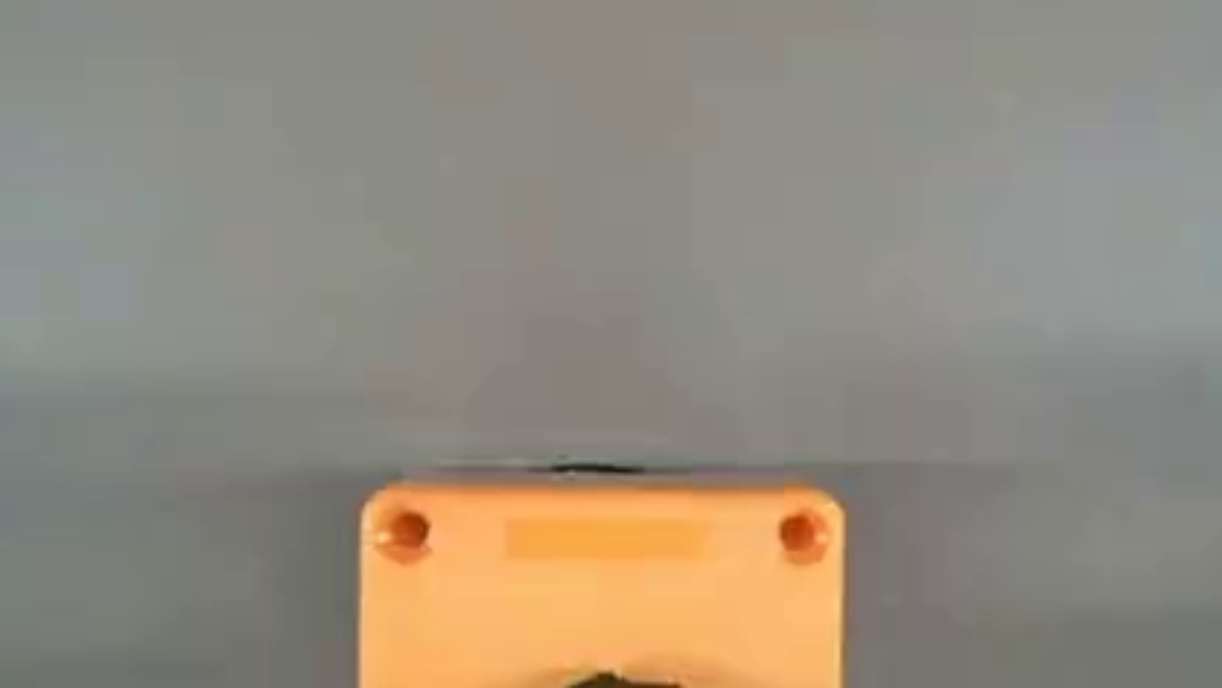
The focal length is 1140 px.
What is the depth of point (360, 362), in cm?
23.3
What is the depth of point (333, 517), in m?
0.23
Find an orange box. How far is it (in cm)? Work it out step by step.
Position in the image: (447, 671)
Opposite edges: (360, 670), (844, 670)
Apparent size = 844 - 360 = 484 px
Physical size: about 7.4 cm
Distance from the camera = focal length * physical size / apparent size = 1140 * 7.4 / 484 = 17.4 cm
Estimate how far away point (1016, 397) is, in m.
0.24
